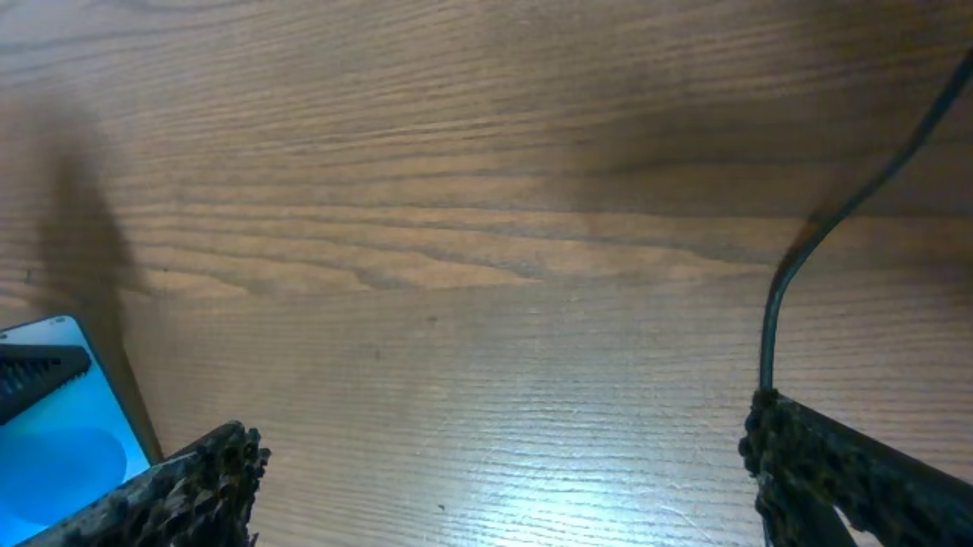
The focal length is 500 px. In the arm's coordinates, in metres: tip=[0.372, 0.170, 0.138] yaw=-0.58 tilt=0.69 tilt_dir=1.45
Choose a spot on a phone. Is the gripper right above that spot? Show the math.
Phone: at (72, 453)
Where the gripper would land: (589, 398)
Gap right in the image ≈ -0.297 m
Gap up in the image ≈ -0.040 m
Image right, in the arm's axes = (cos(yaw), sin(yaw)) = (cos(-0.58), sin(-0.58)) = (0.836, -0.548)
Image up, in the arm's axes = (-sin(yaw), cos(yaw)) = (0.548, 0.836)
Move = gap right * image right + gap up * image up = -0.297 * (0.836, -0.548) + (-0.040) * (0.548, 0.836) = (-0.270, 0.129) m
Target = tip + move = (0.372, 0.170) + (-0.270, 0.129) = (0.102, 0.299) m
Length of the move = sqrt((-0.270)^2 + 0.129^2) = 0.299 m
Lined up (within 0.02 m)? 0.299 >= 0.02, so no
